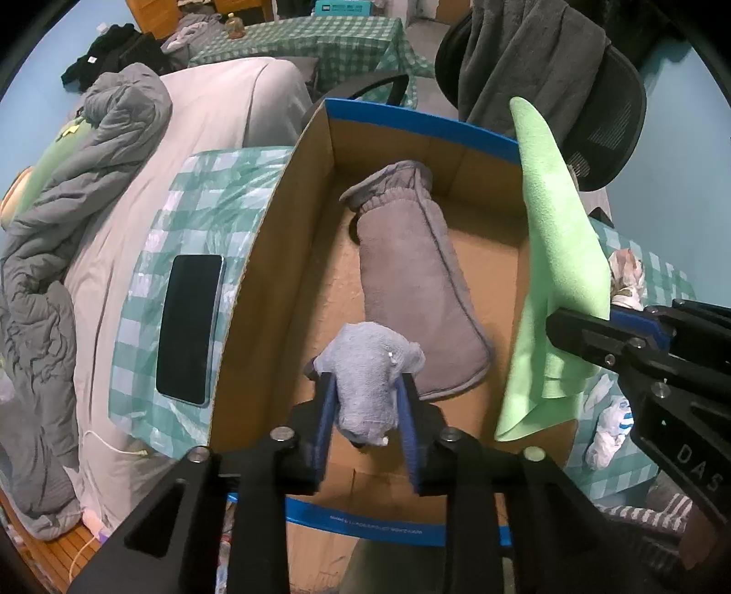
> What distance is the surface at <573, 459> from the camera at? (Unit: millimeters)
About 233 mm
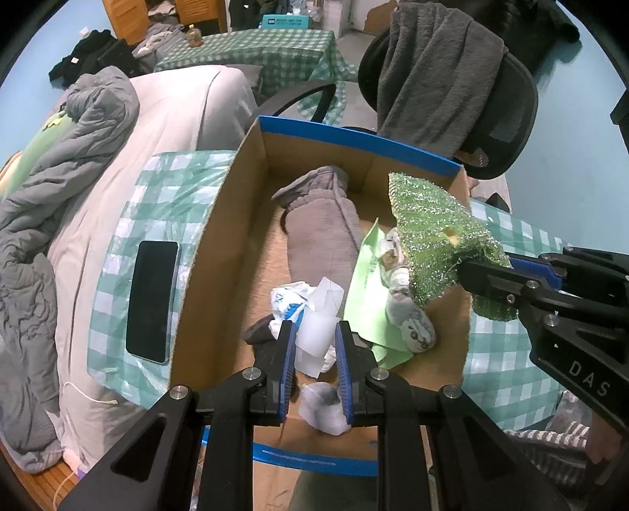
> What distance is the surface at <286, 84> from the camera at? (Unit: millimeters)
About 1172 mm
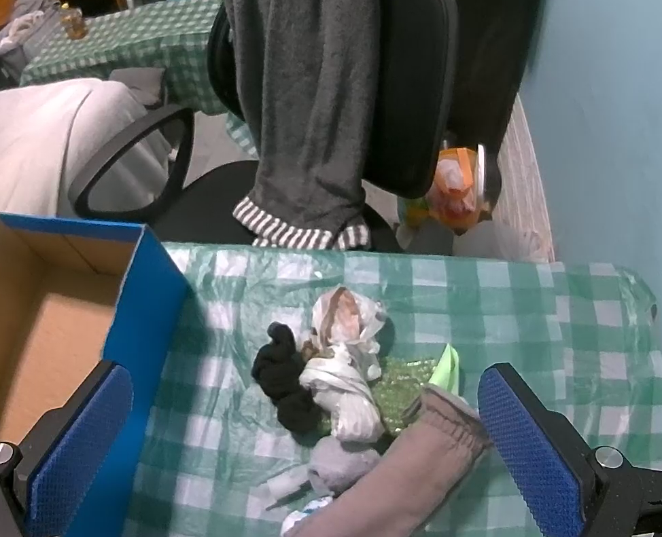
> What distance is the surface at <321, 332> from the camera at? (Unit: millimeters)
About 370 mm
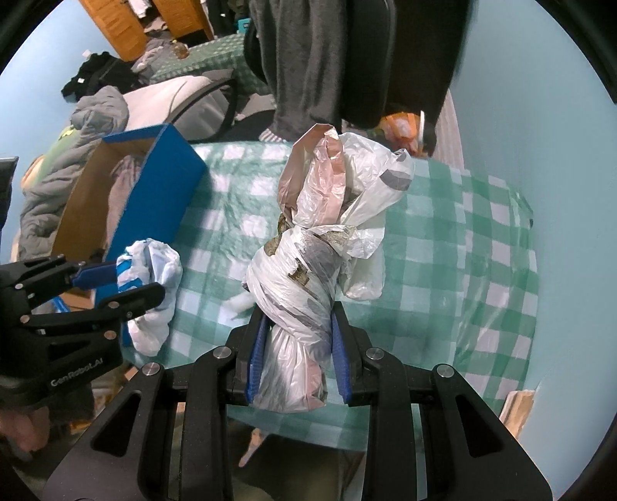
> What distance is the surface at <186, 123> from the camera at? (Unit: millimeters)
About 965 mm
